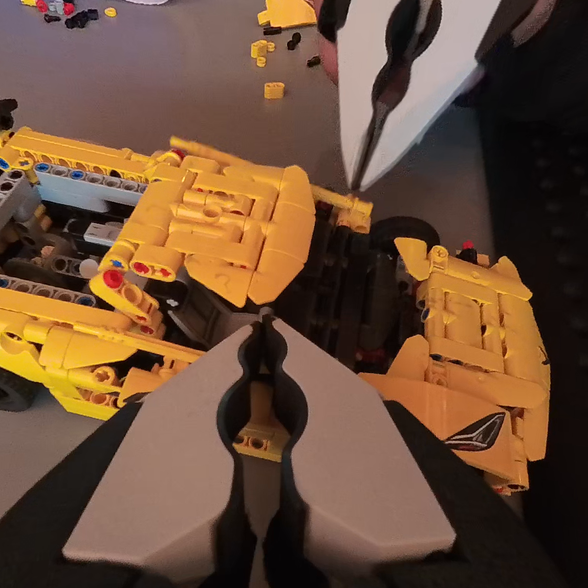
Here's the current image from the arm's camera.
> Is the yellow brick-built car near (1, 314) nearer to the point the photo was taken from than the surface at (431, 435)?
no
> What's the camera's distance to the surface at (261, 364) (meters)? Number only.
0.136
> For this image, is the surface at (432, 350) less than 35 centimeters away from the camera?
yes
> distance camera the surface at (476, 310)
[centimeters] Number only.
17.2
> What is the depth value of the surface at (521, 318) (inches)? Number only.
6.9
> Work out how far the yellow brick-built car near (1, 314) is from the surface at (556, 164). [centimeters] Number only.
32.1
